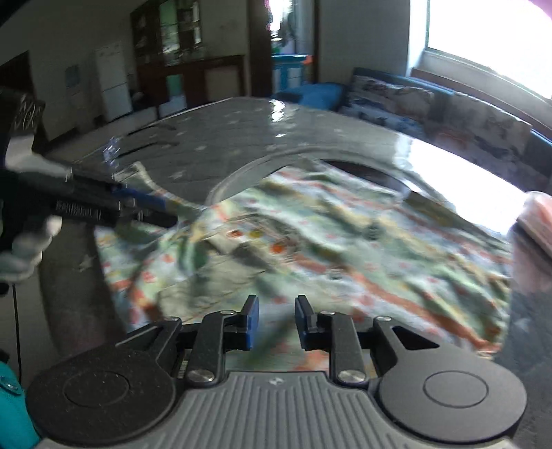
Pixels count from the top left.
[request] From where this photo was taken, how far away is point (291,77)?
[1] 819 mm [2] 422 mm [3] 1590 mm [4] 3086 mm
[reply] 4
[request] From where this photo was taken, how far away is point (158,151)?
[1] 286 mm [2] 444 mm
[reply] 2
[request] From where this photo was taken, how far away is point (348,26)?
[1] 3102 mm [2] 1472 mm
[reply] 2
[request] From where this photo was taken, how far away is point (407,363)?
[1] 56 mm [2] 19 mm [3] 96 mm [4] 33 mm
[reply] 1
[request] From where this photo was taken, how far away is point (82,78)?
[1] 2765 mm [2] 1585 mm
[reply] 1
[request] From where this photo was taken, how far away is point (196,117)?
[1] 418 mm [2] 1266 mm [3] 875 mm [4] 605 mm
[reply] 4
